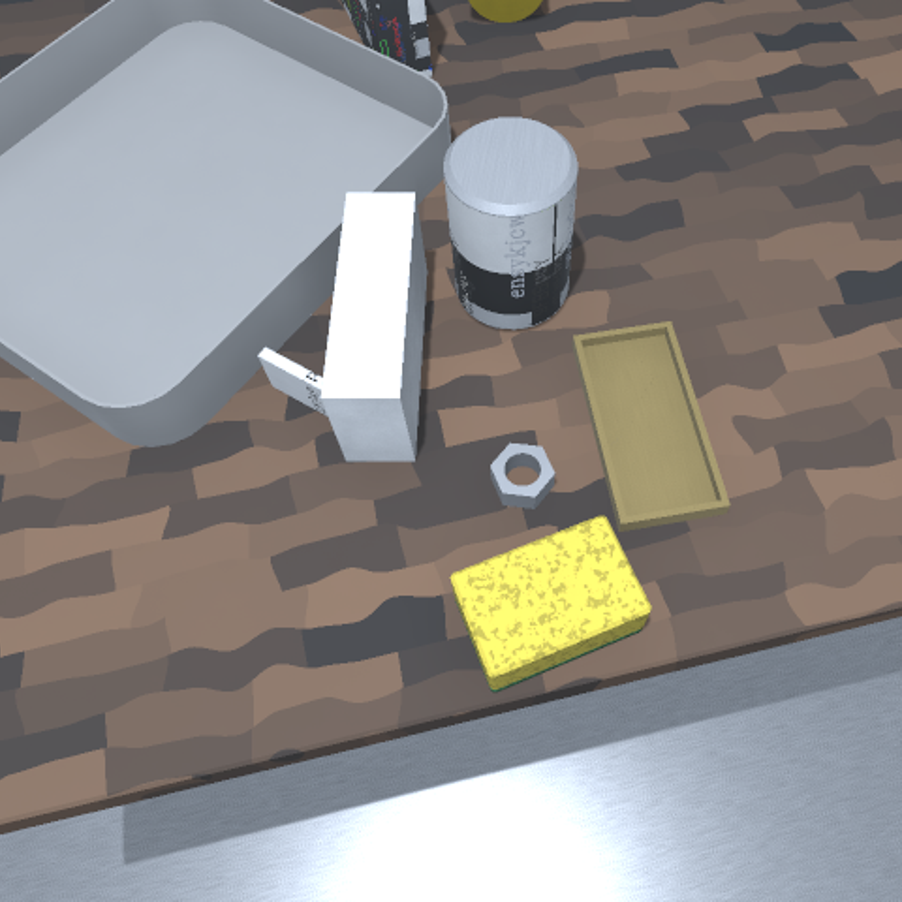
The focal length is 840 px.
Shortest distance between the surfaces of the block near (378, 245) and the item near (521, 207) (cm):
2.0 cm
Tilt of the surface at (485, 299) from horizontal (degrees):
90°
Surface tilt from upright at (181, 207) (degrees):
90°
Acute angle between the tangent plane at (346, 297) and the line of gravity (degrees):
90°
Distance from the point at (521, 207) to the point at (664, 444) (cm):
16.0 cm
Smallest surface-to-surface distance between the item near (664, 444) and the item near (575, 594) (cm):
1.2 cm
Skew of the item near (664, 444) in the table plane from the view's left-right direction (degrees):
82°
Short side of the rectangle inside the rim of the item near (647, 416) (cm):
5.5 cm
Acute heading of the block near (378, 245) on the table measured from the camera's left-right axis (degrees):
88°
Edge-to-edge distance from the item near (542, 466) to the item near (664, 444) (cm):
3.0 cm
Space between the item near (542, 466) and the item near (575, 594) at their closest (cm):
3.1 cm
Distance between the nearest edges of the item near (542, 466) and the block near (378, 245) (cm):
4.6 cm
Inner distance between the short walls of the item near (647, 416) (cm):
12.1 cm
